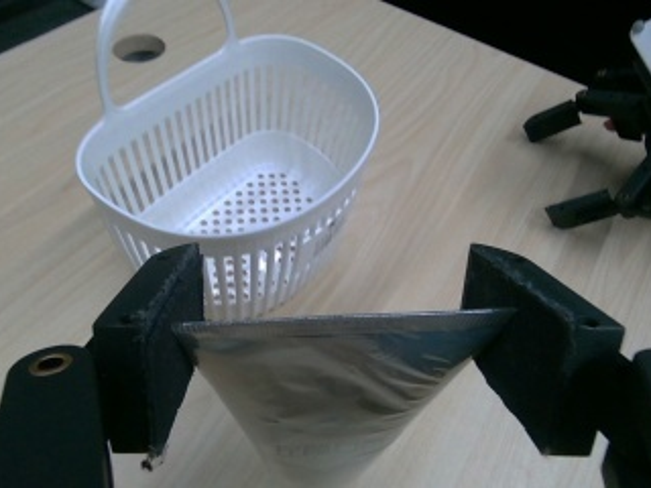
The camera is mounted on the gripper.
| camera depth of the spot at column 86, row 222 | 0.29 meters |
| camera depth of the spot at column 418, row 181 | 0.36 meters |
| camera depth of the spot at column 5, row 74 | 0.37 meters |
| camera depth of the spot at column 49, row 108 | 0.35 meters |
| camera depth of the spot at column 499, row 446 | 0.25 meters |
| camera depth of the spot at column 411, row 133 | 0.39 meters |
